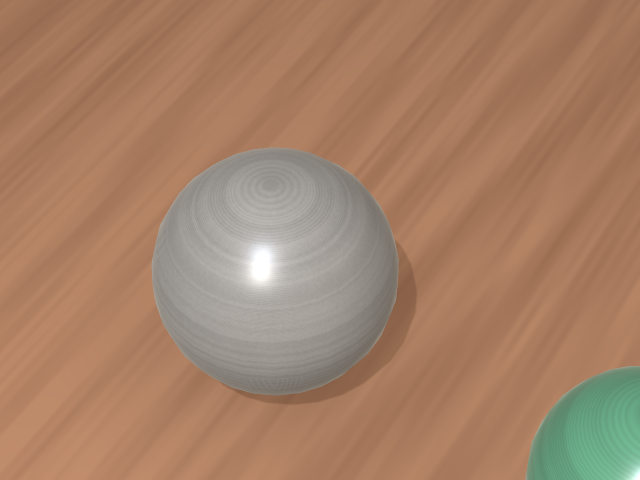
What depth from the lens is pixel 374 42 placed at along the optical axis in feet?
1.58

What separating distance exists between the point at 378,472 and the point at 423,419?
0.84 inches

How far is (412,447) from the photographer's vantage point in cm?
37.1

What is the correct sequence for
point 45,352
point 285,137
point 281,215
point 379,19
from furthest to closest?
1. point 379,19
2. point 285,137
3. point 45,352
4. point 281,215

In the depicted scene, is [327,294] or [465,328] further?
[465,328]

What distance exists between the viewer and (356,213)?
349 mm

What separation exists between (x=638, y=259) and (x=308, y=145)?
113mm

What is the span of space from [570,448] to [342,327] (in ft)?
0.22

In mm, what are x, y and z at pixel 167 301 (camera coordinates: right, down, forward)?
(-39, 16, 353)

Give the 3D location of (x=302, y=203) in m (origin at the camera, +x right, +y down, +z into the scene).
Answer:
(-0.004, -0.009, 0.342)

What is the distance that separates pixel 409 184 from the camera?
1.432 ft

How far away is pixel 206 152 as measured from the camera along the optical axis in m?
0.45

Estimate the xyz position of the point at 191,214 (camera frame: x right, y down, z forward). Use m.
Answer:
(-0.033, -0.007, 0.348)

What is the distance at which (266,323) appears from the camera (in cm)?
33.9

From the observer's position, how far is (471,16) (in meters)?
0.49

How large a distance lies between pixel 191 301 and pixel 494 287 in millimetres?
106

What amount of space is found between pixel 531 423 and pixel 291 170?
9.8 cm

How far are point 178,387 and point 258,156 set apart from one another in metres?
0.07

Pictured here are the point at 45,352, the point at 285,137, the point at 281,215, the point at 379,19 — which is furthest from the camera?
the point at 379,19

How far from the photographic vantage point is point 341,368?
0.36 meters

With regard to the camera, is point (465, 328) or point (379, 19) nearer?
point (465, 328)

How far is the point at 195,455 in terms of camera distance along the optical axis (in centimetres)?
37.0
